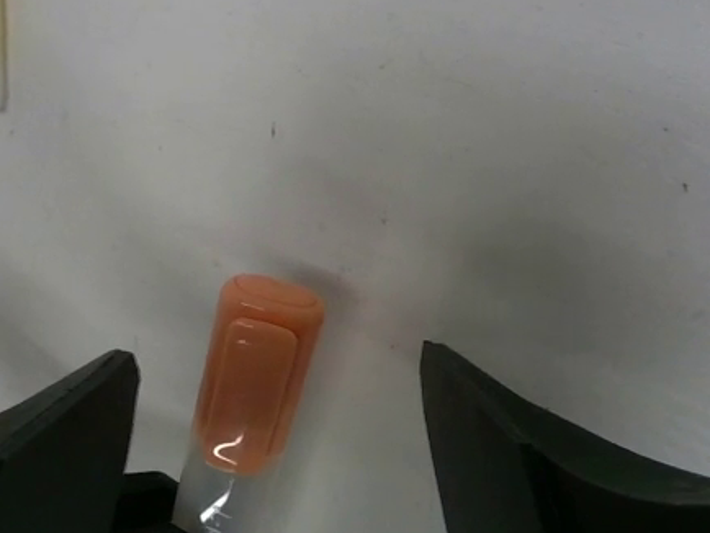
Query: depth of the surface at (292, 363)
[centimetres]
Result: 14.2
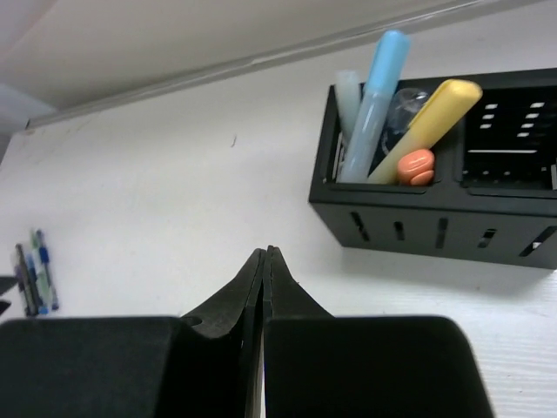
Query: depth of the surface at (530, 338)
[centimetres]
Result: 28.1
